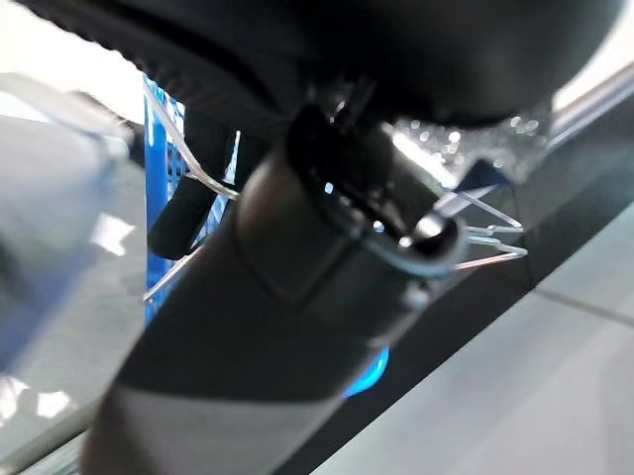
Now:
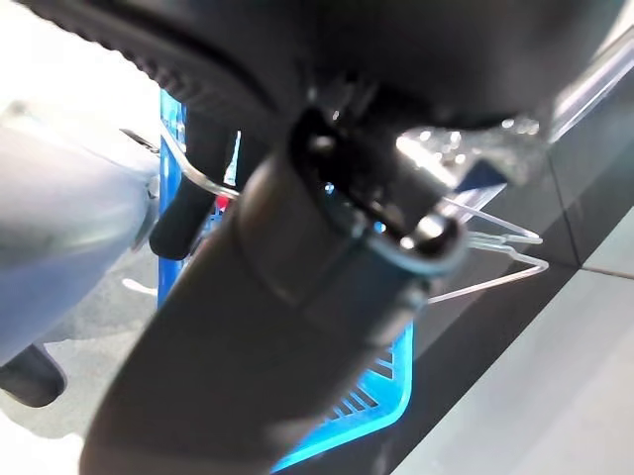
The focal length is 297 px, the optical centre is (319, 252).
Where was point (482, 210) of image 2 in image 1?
hidden
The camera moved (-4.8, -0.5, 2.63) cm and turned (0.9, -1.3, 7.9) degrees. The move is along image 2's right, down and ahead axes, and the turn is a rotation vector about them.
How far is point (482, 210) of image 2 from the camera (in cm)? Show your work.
Match in image 1: hidden, so can't triangulate
Depth ~ 46.8 cm
